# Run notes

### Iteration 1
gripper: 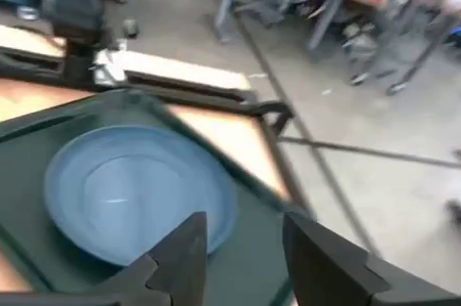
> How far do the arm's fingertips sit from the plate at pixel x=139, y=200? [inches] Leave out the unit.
14.0

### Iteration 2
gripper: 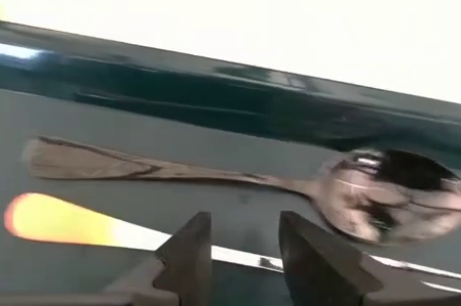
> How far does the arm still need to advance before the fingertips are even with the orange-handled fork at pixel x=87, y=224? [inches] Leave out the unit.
0.6
